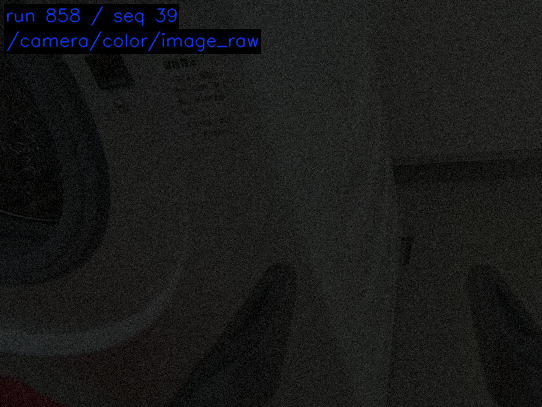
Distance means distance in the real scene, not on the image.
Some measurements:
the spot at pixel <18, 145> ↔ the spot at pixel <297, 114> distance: 20.9 inches
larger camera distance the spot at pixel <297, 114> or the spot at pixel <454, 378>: the spot at pixel <454, 378>
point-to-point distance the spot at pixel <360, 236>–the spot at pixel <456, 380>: 10.2 inches
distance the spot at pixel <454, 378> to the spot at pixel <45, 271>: 19.0 inches
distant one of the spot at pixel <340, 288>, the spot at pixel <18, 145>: the spot at pixel <18, 145>
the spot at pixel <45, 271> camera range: 16.5 inches
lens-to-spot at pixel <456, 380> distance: 21.2 inches
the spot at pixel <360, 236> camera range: 18.7 inches
